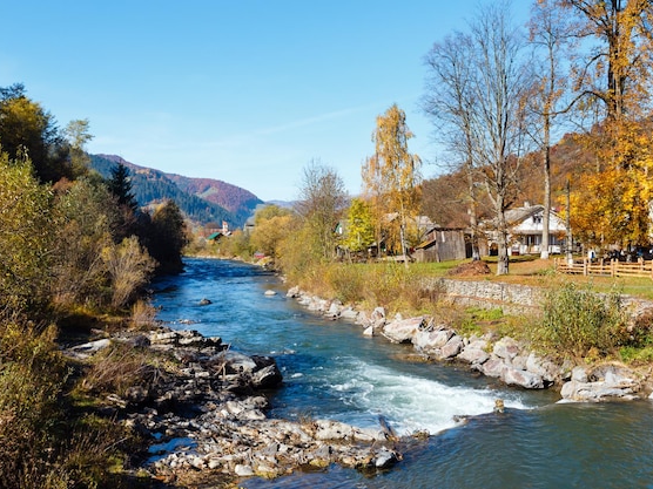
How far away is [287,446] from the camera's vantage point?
38.5ft

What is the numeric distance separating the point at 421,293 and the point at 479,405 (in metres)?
13.1

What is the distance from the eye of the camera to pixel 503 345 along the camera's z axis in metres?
19.2

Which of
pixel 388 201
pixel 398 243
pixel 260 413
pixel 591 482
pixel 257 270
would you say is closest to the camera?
pixel 591 482

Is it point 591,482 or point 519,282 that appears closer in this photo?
point 591,482

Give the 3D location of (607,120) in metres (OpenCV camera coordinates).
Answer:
(14.45, -6.39, 25.62)

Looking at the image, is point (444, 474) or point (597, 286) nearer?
point (444, 474)

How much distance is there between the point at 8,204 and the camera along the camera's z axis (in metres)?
9.58

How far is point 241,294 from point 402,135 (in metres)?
19.1

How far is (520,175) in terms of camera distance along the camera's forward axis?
36.3 metres

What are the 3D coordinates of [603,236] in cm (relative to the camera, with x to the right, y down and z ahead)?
(1501, -44, 2706)

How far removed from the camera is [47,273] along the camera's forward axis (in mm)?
13955

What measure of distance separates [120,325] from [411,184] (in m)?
23.6

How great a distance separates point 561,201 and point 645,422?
26384 mm

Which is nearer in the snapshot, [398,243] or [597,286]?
[597,286]

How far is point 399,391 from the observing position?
16.6 m

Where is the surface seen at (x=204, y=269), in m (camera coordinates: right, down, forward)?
(-18.53, 3.76, 75.72)

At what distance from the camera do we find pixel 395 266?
30317 mm

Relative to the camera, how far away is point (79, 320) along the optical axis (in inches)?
903

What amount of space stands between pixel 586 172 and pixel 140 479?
27.9 m

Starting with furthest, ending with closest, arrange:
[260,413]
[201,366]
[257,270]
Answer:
[257,270]
[201,366]
[260,413]

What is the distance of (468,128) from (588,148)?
274 inches

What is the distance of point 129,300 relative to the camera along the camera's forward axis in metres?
29.9
